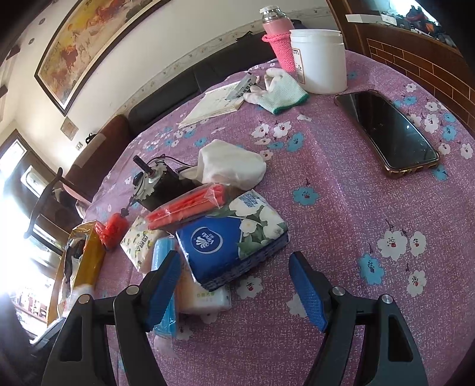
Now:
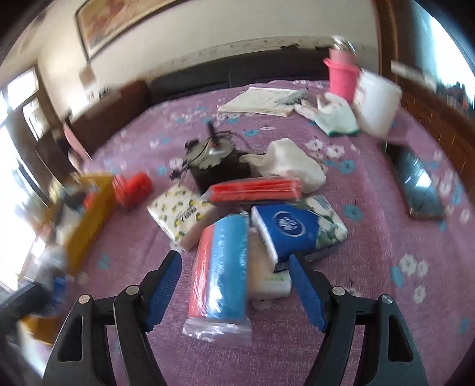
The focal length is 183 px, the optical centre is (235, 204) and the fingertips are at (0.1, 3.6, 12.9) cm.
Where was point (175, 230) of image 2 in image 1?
[136, 260]
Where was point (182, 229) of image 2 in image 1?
[139, 259]
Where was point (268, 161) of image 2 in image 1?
[200, 171]
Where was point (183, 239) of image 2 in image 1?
[141, 267]
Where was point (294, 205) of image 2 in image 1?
[214, 216]
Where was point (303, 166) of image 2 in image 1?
[231, 164]
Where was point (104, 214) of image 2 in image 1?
[98, 256]
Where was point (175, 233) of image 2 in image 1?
[136, 262]
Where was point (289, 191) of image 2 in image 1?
[207, 201]
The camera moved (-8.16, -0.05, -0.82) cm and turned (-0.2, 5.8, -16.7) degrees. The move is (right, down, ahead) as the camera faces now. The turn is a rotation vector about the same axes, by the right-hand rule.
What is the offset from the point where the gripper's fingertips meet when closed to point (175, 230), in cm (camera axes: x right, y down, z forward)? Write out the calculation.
In image 1: (136, 260)
Lens distortion: too large to triangulate
Depth by eye: about 17.0 cm
Right of the camera: about -5.8 cm
Down from the camera: about 2.5 cm
From the fingertips = (right, down, depth) - fingertips = (-5.8, 2.5, 17.0) - (0.1, 3.6, 12.9) = (-5.9, -1.1, 4.1) cm
If I closed now, would that point be between the fingertips? no
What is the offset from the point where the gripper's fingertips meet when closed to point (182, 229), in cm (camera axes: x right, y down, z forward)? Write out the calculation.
In image 1: (139, 259)
Lens distortion: too large to triangulate
Depth by eye: about 16.8 cm
Right of the camera: about -5.0 cm
Down from the camera: about 2.4 cm
From the fingertips = (right, down, depth) - fingertips = (-5.0, 2.4, 16.8) - (0.1, 3.6, 12.9) = (-5.1, -1.2, 3.9) cm
If I closed now, would that point be between the fingertips? no
